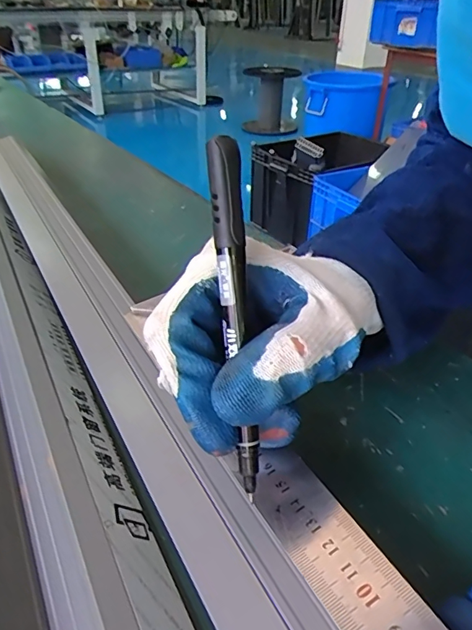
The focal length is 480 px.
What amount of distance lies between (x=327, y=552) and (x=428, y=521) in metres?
0.083

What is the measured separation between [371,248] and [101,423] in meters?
0.172

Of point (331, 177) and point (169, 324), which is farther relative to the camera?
point (331, 177)

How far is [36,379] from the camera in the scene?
25.6 cm

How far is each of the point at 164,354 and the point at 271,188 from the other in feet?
7.069

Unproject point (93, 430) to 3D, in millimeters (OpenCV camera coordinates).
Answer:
(-76, 61, 255)

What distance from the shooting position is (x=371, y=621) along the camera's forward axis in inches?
6.16

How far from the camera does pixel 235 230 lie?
169mm

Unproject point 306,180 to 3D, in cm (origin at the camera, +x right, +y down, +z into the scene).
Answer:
(30.5, -58.0, 206.2)

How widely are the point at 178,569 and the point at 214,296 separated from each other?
124 mm

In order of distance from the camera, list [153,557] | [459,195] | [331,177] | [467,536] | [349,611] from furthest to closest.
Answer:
1. [331,177]
2. [459,195]
3. [467,536]
4. [153,557]
5. [349,611]

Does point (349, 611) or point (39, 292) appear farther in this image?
point (39, 292)

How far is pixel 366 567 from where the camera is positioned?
0.170 metres

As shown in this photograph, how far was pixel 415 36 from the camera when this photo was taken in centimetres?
206.3

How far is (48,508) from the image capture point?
8.33 inches

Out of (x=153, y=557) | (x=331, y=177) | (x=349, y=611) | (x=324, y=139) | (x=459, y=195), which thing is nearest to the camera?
(x=349, y=611)

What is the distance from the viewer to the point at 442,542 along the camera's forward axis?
8.85 inches

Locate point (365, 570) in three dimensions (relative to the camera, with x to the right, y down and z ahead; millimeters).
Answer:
(46, 90, 169)

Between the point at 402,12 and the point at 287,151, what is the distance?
84.4cm

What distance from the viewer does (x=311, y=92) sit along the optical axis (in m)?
2.642

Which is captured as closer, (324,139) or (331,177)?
(331,177)

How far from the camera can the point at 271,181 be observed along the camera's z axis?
2217 mm

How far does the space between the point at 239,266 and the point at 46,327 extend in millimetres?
202
